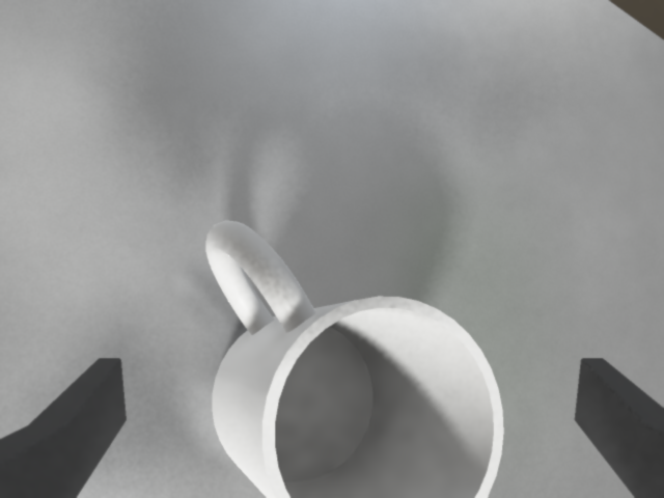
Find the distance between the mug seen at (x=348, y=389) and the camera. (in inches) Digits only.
9.4
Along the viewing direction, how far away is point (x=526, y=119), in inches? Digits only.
11.5
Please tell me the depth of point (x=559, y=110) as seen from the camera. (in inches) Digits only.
11.8
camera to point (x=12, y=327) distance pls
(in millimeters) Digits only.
208
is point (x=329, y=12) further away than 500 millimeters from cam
Nope.
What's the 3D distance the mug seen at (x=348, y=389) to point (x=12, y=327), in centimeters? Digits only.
12.3
